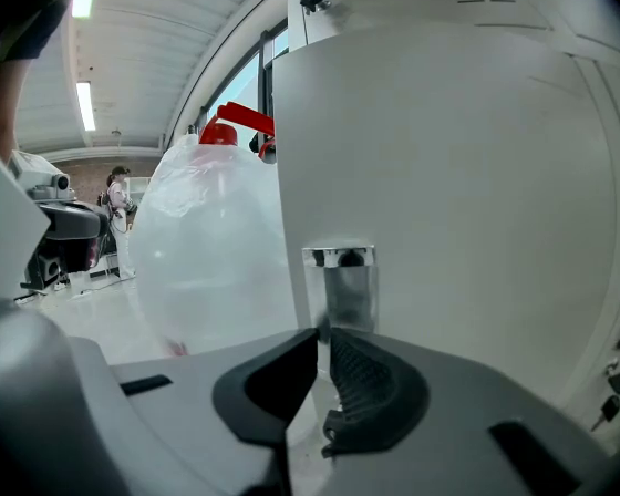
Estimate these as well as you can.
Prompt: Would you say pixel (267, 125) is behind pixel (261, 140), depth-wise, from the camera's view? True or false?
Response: false

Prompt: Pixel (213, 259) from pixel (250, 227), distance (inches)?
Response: roughly 2.0in

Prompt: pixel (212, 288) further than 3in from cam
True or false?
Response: true

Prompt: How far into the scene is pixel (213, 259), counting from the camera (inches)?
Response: roughly 6.2in

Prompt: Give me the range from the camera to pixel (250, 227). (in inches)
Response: roughly 6.9in

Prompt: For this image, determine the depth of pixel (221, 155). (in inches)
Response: roughly 6.4in

